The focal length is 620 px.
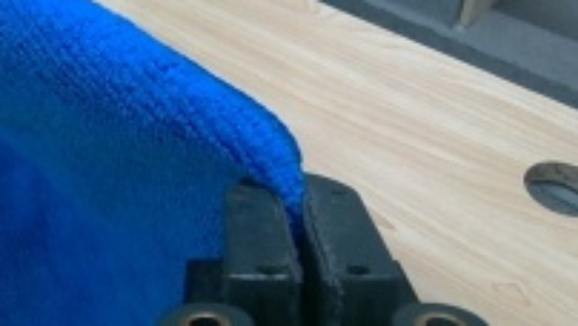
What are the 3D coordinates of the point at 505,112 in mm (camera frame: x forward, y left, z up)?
(472, -156, 36)

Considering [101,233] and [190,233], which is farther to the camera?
[101,233]

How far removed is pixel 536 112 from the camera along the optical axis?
18.64 inches

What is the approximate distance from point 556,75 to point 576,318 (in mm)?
1303

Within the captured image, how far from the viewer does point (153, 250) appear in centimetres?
15.3

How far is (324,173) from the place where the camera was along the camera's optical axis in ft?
1.367

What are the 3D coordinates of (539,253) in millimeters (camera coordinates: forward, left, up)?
(376, -145, -53)

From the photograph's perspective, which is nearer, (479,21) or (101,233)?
(101,233)

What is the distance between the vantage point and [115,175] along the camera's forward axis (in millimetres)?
137

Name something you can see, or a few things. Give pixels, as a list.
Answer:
- cloth (12, 187)

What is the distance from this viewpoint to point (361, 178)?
1.357 ft

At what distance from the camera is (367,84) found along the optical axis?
1.610ft

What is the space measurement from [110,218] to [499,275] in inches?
10.53

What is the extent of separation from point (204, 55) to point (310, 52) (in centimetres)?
8.7

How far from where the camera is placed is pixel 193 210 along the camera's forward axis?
0.126 metres

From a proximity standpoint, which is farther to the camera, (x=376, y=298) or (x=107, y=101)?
(x=107, y=101)

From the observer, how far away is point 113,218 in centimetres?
15.7
